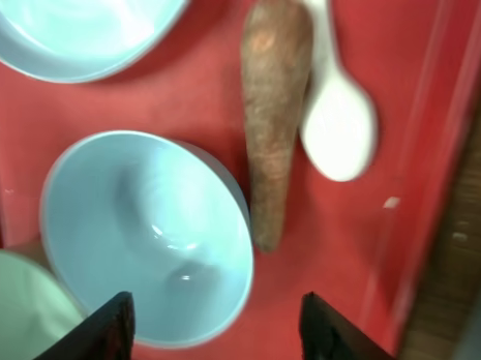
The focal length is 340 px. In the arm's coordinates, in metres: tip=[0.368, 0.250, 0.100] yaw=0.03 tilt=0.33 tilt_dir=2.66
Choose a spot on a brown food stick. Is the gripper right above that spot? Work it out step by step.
Brown food stick: pixel (272, 124)
Spot straight below the gripper: (264, 211)
Gap right in the image ≈ 0.002 m
Gap up in the image ≈ 0.045 m
Image right, in the arm's axes = (cos(yaw), sin(yaw)) = (cos(0.03), sin(0.03)) = (1.000, 0.030)
Image up, in the arm's axes = (-sin(yaw), cos(yaw)) = (-0.030, 1.000)
Move = gap right × image right + gap up × image up = 0.002 × (1.000, 0.030) + 0.045 × (-0.030, 1.000) = (0.001, 0.045) m
Goal = tip + move = (0.368, 0.250) + (0.001, 0.045) = (0.369, 0.295) m
Length of the move = √(0.001² + 0.045²) = 0.045 m
Lined up (within 0.02 m)? 0.045 ≥ 0.02, so no
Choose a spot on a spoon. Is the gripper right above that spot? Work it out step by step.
Spoon: pixel (336, 128)
Spot straight below the gripper: (264, 211)
Gap right in the image ≈ 0.031 m
Gap up in the image ≈ 0.043 m
Image right, in the arm's axes = (cos(yaw), sin(yaw)) = (cos(0.03), sin(0.03)) = (1.000, 0.030)
Image up, in the arm's axes = (-sin(yaw), cos(yaw)) = (-0.030, 1.000)
Move = gap right × image right + gap up × image up = 0.031 × (1.000, 0.030) + 0.043 × (-0.030, 1.000) = (0.030, 0.044) m
Goal = tip + move = (0.368, 0.250) + (0.030, 0.044) = (0.398, 0.294) m
Length of the move = √(0.030² + 0.044²) = 0.053 m
Lined up (within 0.02 m)? 0.053 ≥ 0.02, so no
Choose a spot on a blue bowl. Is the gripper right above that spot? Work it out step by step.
Blue bowl: pixel (149, 238)
Spot straight below the gripper: (264, 211)
Gap right in the image ≈ -0.076 m
Gap up in the image ≈ -0.032 m
Image right, in the arm's axes = (cos(yaw), sin(yaw)) = (cos(0.03), sin(0.03)) = (1.000, 0.030)
Image up, in the arm's axes = (-sin(yaw), cos(yaw)) = (-0.030, 1.000)
Move = gap right × image right + gap up × image up = -0.076 × (1.000, 0.030) + (-0.032) × (-0.030, 1.000) = (-0.075, -0.034) m
Goal = tip + move = (0.368, 0.250) + (-0.075, -0.034) = (0.293, 0.216) m
Length of the move = √((-0.075)² + (-0.034)²) = 0.082 m
Lined up (within 0.02 m)? 0.082 ≥ 0.02, so no
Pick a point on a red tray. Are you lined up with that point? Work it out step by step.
Red tray: pixel (201, 83)
Spot straight below the gripper: (264, 211)
Gap right in the image ≈ -0.040 m
Gap up in the image ≈ 0.064 m
Image right, in the arm's axes = (cos(yaw), sin(yaw)) = (cos(0.03), sin(0.03)) = (1.000, 0.030)
Image up, in the arm's axes = (-sin(yaw), cos(yaw)) = (-0.030, 1.000)
Move = gap right × image right + gap up × image up = -0.040 × (1.000, 0.030) + 0.064 × (-0.030, 1.000) = (-0.042, 0.063) m
Goal = tip + move = (0.368, 0.250) + (-0.042, 0.063) = (0.326, 0.313) m
Length of the move = √((-0.042)² + 0.063²) = 0.076 m
Lined up (within 0.02 m)? 0.076 ≥ 0.02, so no
